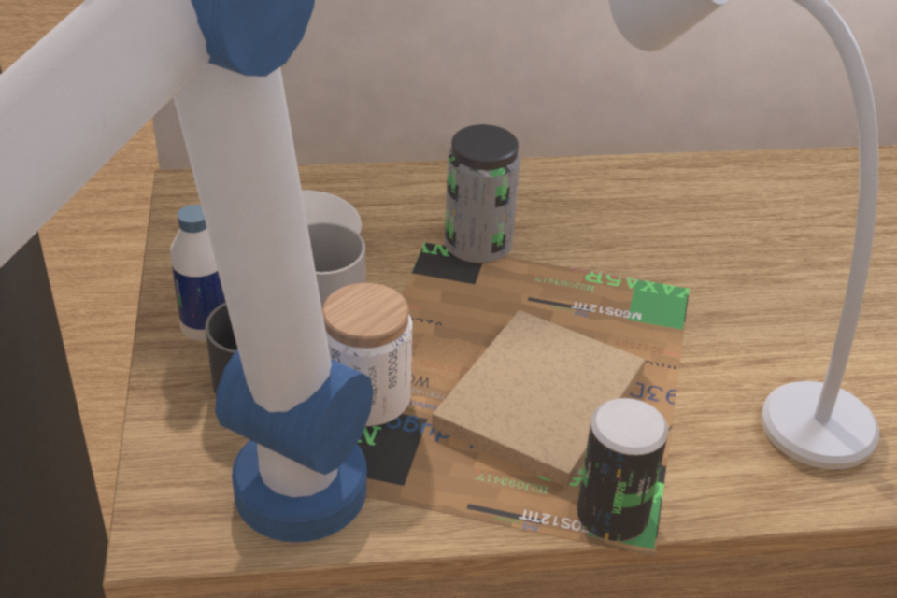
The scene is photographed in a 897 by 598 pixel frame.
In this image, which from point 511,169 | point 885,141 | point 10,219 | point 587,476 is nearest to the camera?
point 10,219

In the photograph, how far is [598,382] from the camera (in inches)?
47.14

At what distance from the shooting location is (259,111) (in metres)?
0.760

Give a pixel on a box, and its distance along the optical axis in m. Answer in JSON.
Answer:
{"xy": [537, 395], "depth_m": 1.180}

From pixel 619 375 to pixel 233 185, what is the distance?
0.542 metres

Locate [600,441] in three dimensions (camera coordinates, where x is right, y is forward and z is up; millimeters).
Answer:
(127, 1001, -120)

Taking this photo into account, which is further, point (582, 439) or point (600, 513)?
point (582, 439)

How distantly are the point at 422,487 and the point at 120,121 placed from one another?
1.830 feet

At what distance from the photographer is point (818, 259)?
140.3 centimetres

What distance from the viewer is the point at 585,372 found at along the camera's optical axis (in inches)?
47.57

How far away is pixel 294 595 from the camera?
6.765ft

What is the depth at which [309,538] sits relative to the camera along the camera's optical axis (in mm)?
1049

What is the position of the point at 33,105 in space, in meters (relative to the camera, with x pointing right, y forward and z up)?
(-0.214, 0.615, 0.100)

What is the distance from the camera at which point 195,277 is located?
119.8 centimetres

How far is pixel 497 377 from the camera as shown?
1198 millimetres

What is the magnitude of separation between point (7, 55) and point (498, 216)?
2593mm

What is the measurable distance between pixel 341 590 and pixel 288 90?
0.930m

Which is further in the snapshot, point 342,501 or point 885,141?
point 885,141
